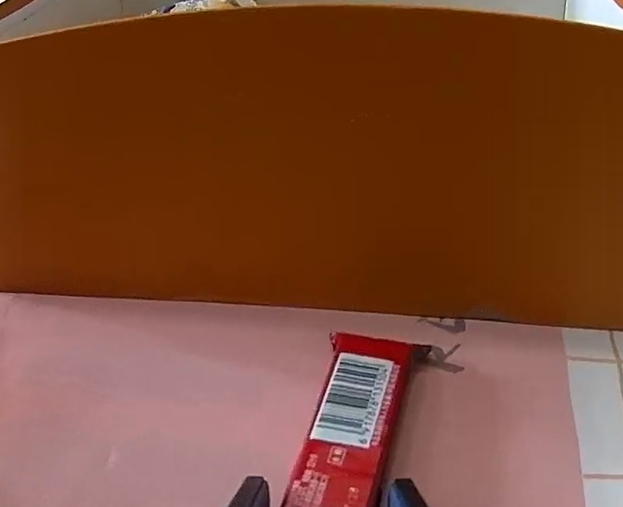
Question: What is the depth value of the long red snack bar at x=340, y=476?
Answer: 0.154 metres

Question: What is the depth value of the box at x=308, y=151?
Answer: 0.185 metres

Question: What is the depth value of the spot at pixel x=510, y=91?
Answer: 0.161 metres

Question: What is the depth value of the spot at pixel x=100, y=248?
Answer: 0.225 metres

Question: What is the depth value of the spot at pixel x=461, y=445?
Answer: 0.176 metres

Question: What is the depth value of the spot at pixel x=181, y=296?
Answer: 0.235 metres

